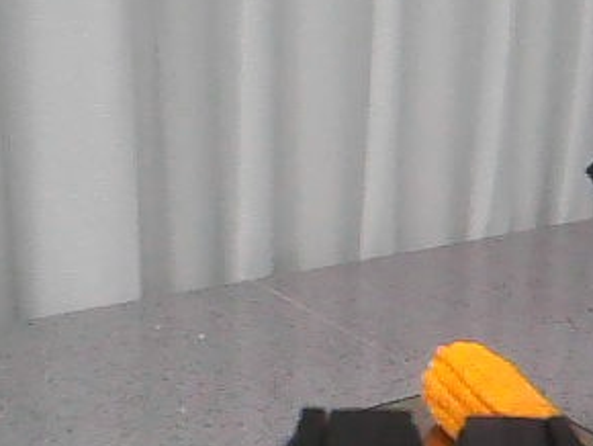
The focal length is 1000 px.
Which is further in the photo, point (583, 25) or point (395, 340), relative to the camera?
point (583, 25)

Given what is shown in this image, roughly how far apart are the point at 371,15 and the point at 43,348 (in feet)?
1.258

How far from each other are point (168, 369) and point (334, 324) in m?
0.140

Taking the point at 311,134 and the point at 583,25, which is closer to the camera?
the point at 311,134

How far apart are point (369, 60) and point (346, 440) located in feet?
2.593

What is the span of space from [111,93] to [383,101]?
248 millimetres

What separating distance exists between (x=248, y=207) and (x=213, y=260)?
5.2 cm

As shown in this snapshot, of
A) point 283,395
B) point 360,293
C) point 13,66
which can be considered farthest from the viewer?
point 360,293

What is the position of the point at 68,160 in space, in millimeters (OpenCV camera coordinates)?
(-161, -44, 754)

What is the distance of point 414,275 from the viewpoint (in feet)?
2.914

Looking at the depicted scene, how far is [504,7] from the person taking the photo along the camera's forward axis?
944mm

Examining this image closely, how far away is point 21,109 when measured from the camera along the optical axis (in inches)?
29.30

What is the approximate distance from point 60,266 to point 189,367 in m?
0.144

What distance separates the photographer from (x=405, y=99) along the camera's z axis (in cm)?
90.7

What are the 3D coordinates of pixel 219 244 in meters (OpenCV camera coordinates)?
(-0.062, 0.018, 0.842)

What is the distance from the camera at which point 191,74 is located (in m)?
0.798

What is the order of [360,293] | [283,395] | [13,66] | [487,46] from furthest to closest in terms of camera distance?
[487,46] > [360,293] > [13,66] > [283,395]

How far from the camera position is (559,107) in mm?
1014

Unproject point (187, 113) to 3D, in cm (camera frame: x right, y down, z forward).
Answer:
(-8.4, -8.5, 80.6)

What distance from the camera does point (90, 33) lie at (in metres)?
0.740

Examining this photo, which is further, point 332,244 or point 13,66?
point 332,244

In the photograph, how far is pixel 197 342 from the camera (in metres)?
0.736

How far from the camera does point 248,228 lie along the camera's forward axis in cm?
84.8
